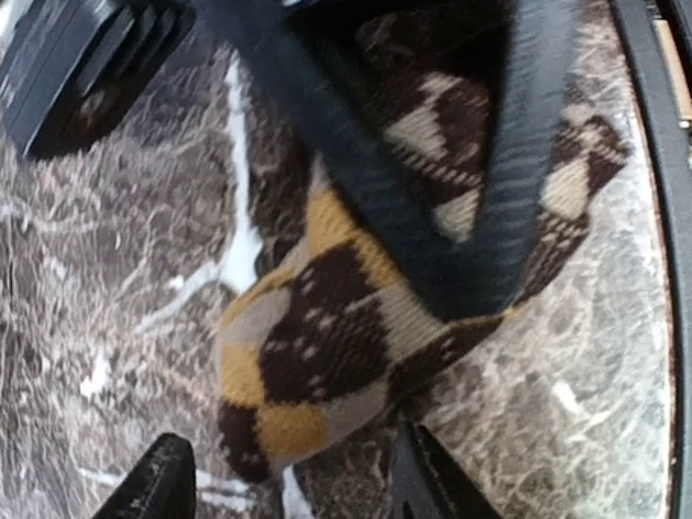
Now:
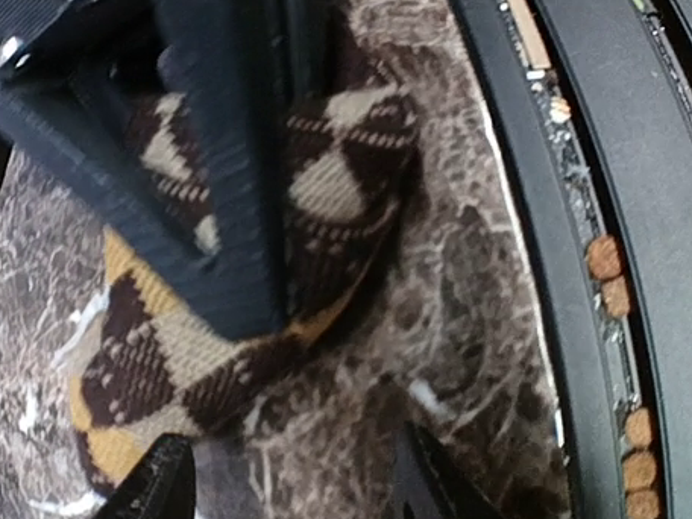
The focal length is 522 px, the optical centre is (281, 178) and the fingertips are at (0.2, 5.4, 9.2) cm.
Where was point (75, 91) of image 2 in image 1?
[320, 48]
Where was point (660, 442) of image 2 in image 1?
out of view
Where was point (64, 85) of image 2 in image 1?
[313, 40]
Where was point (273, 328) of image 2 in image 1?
[495, 310]
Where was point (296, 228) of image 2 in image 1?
[540, 221]
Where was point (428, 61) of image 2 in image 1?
[600, 93]
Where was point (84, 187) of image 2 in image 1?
[345, 152]
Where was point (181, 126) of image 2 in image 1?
[447, 108]
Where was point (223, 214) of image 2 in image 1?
[495, 200]
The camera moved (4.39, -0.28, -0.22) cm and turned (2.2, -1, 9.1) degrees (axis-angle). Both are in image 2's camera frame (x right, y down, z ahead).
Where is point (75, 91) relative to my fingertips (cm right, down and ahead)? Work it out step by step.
Match in image 1: (320, 48)
Lens distortion: noticeable, but triangulation still works here
Corrected for the turn = (320, 48) rotated by (-2.2, 1, -9.1) degrees = (309, 64)
Parallax in x = 309 - 75 = 234 px
Pixels from centre = 309 - 281 = 28 px
Depth = (focal length · move right - pixels from centre · move ahead) / parallax = (522 · 4.39 - 28 · (-0.22)) / 234 = (2291.58 - (-6.16)) / 234 = 2297.74 / 234 = 9.8 cm
Right of the camera ≈ -4.1 cm
Down from the camera ≈ -1.7 cm
From the fingertips = (right, down, depth) - fingertips = (-4.1, -1.7, 9.8) - (0.2, 5.4, 9.2) = (-4.3, -7.1, 0.6) cm
Would the fingertips close on that exact spot? no
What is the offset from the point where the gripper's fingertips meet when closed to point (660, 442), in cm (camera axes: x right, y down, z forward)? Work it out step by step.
Match in image 1: out of view, so can't triangulate
Depth ≈ 7.3 cm
Right of the camera ≈ 7.4 cm
Down from the camera ≈ 5.1 cm
From the fingertips = (right, down, depth) - fingertips = (7.4, 5.1, 7.3) - (0.2, 5.4, 9.2) = (7.2, -0.3, -1.9) cm
Would the fingertips close on that exact spot? no
